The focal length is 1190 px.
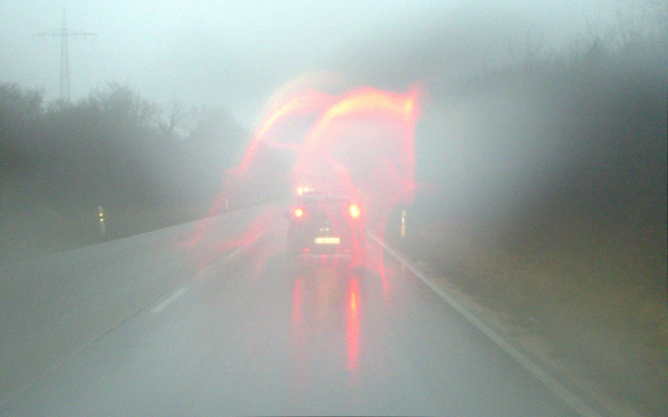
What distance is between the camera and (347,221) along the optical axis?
24.0m

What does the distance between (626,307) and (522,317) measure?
1643mm

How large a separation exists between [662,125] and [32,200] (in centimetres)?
2377

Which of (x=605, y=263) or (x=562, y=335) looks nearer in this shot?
(x=562, y=335)

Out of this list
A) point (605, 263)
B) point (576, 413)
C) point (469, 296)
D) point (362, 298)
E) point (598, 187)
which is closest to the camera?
point (576, 413)

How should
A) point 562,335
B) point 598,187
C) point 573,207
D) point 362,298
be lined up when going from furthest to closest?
point 573,207
point 598,187
point 362,298
point 562,335

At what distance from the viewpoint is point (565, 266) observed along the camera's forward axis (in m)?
28.6

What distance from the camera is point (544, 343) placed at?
483 inches

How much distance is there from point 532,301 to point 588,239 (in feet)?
47.7

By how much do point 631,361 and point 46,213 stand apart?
3384cm

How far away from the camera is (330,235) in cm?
2400

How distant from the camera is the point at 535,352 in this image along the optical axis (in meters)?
12.0

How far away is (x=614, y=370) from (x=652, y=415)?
1.90 m

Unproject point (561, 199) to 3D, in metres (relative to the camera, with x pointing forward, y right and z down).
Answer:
(33.33, 6.43, -0.12)

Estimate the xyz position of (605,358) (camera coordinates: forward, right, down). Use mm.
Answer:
(10792, 2474, 1386)

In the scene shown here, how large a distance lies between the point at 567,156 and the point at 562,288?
16411mm

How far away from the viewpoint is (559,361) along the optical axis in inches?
435

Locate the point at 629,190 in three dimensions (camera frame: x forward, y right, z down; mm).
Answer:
(24816, 6189, -286)

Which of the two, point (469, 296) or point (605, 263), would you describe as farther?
point (605, 263)

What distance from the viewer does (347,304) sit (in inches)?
945

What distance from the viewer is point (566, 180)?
3381 centimetres

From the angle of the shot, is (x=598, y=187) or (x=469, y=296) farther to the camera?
(x=598, y=187)

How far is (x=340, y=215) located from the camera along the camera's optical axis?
24.1 m
